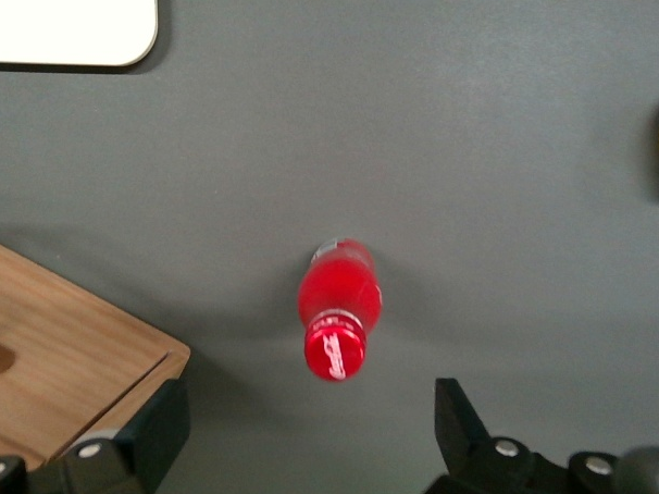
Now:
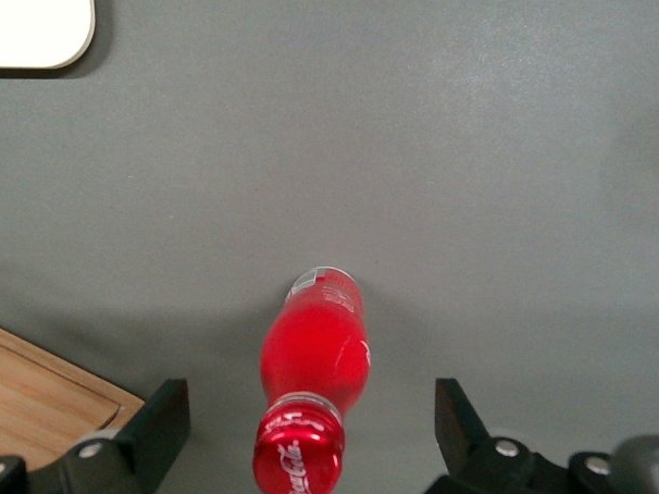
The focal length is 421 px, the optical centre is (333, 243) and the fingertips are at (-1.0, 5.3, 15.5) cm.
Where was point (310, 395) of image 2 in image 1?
[342, 311]
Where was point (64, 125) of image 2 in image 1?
[128, 113]
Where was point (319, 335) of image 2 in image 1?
[345, 277]
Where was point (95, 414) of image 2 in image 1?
[152, 351]
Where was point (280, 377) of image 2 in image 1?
[318, 303]
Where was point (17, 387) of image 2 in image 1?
[93, 326]
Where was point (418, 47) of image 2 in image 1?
[426, 54]
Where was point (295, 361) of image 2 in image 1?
[329, 291]
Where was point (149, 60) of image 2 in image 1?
[200, 60]
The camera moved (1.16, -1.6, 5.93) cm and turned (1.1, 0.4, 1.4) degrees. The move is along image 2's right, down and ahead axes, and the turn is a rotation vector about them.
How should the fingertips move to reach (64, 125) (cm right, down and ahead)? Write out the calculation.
In image 1: (128, 113)
Lens distortion: small
With the camera's turn undone = (128, 113) rotated by (-1.1, -0.4, -1.4) degrees = (123, 126)
Disparity in x = 123 - 64 = 59 px
Pixels from centre = 123 - 333 = -210 px
Depth = (focal length × move right - pixels from centre × move ahead) / disparity = (421 × 1.16 - (-210) × 5.93) / 59 = (488.36 - (-1245.3)) / 59 = 1733.66 / 59 = 29.4 cm
Right of the camera ≈ -19.0 cm
Down from the camera ≈ -8.4 cm
From the fingertips = (right, down, depth) - fingertips = (-19.0, -8.4, 29.4) - (-1.0, 5.3, 15.5) = (-18.0, -13.7, 13.9) cm
Would the fingertips close on that exact spot? no
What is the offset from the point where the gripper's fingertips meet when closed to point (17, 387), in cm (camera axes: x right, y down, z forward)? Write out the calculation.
In image 1: (93, 326)
Lens distortion: small
With the camera's turn undone = (93, 326) rotated by (-1.1, -0.4, -1.4) degrees = (90, 341)
Disparity in x = 90 - 17 = 73 px
Pixels from centre = 90 - 333 = -243 px
Depth = (focal length × move right - pixels from centre × move ahead) / disparity = (421 × 1.16 - (-243) × 5.93) / 73 = (488.36 - (-1440.99)) / 73 = 1929.35 / 73 = 26.4 cm
Right of the camera ≈ -20.1 cm
Down from the camera ≈ 9.2 cm
From the fingertips = (right, down, depth) - fingertips = (-20.1, 9.2, 26.4) - (-1.0, 5.3, 15.5) = (-19.1, 3.9, 10.9) cm
Would the fingertips close on that exact spot? no
